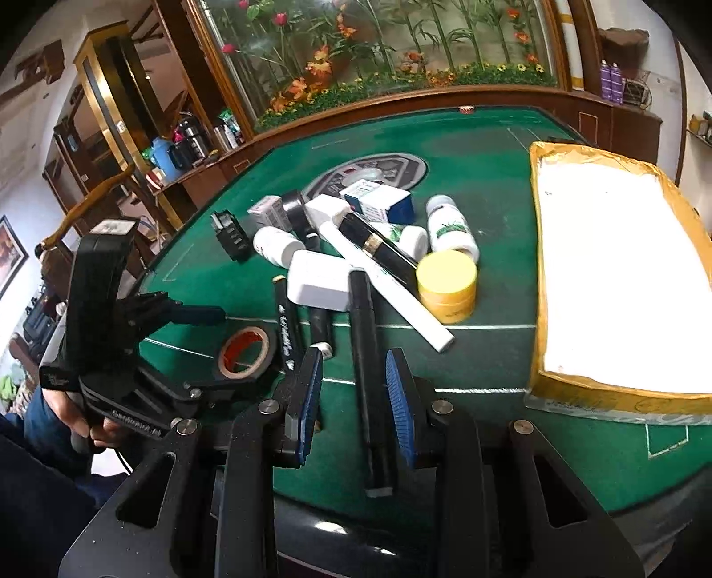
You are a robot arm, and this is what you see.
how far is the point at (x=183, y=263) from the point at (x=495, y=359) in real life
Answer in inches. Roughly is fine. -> Approx. 18 in.
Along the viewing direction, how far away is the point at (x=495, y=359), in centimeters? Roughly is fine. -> Approx. 15 cm.
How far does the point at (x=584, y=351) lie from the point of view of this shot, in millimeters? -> Approx. 99 mm.
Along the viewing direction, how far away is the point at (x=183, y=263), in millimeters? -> Approx. 390 mm.
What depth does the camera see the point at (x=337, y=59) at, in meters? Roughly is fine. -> Approx. 1.04 m.
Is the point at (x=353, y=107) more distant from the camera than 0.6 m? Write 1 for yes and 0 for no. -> 1
